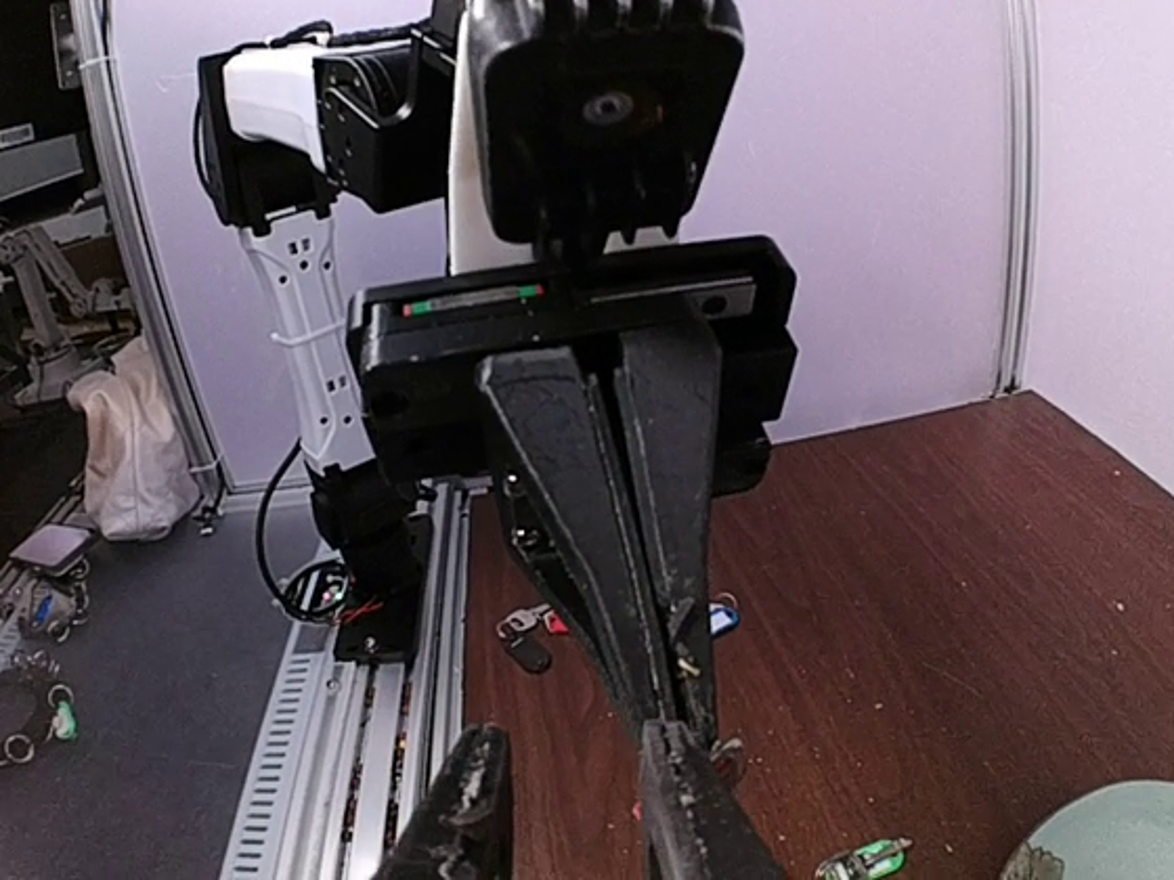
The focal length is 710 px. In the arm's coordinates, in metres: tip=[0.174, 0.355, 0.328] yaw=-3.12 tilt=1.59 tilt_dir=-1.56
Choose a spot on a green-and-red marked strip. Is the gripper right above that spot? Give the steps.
Green-and-red marked strip: pixel (491, 296)
Where the gripper would land: below the picture
Gap right in the picture ≈ -0.011 m
Gap up in the picture ≈ 0.081 m
Picture right, in the arm's axes = (cos(yaw), sin(yaw)) = (cos(-3.12), sin(-3.12)) = (-1.000, -0.022)
Picture up, in the arm's axes = (-sin(yaw), cos(yaw)) = (0.022, -1.000)
Move = gap right × picture right + gap up × picture up = -0.011 × (-1.000, -0.022) + 0.081 × (0.022, -1.000) = (0.013, -0.081) m
Goal = tip + move = (0.174, 0.355) + (0.013, -0.081) = (0.187, 0.274) m
Length of the move = √(0.013² + (-0.081)²) = 0.082 m
Lined up (within 0.02 m)? 0.082 ≥ 0.02, so no
